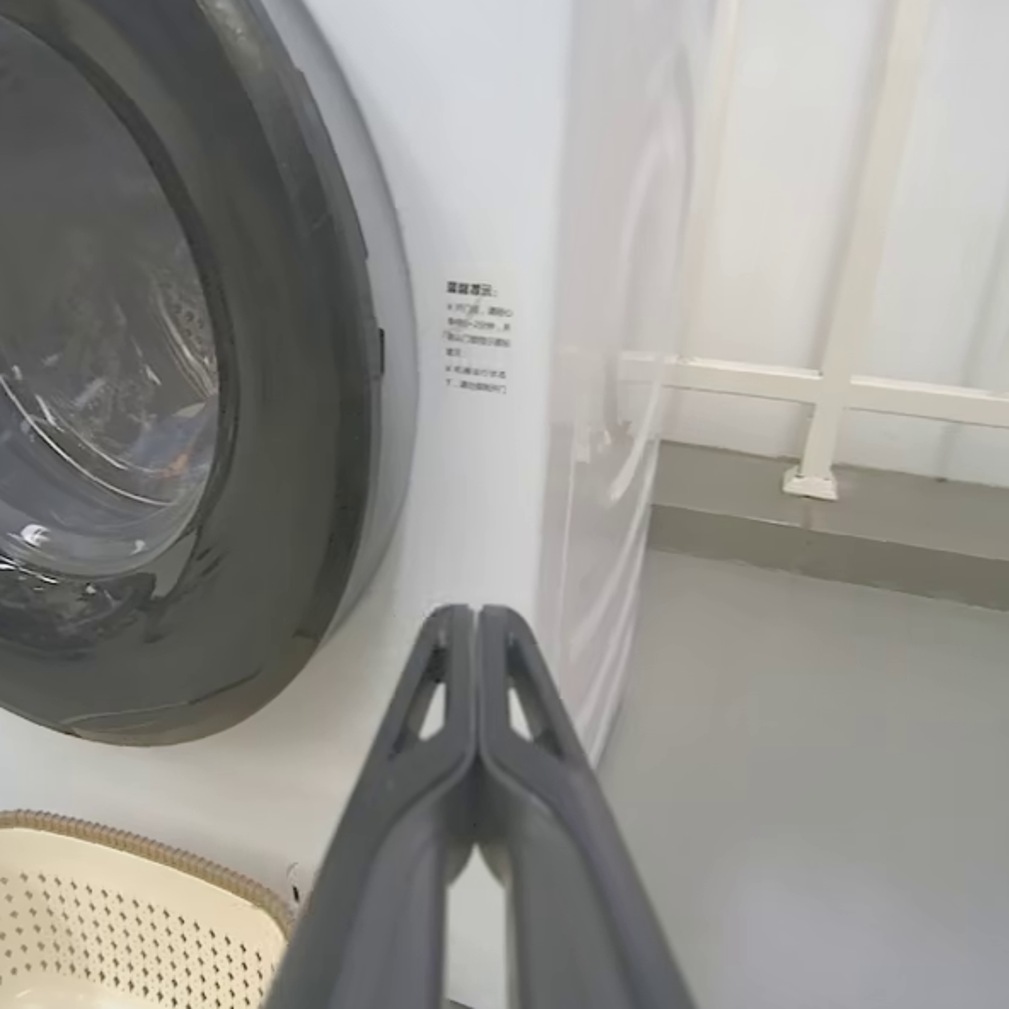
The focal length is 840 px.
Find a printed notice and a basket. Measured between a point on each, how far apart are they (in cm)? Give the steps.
Printed notice: at (476, 312), depth ≈ 34.7 cm
Basket: at (51, 968), depth ≈ 56.8 cm
Gap in the image plane ≈ 49.0 cm
Depth gap = 56.8 − 34.7 = 22.1 cm
Distance = √(gap in the image plane² + depth gap²) = √(49.0² + 22.1²) = 53.8 cm
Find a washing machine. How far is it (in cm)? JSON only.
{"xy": [181, 167], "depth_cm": 33.6}
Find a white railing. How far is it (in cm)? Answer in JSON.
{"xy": [832, 389], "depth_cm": 104.2}
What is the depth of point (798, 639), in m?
1.001
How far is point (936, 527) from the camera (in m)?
1.114
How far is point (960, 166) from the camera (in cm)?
98.3
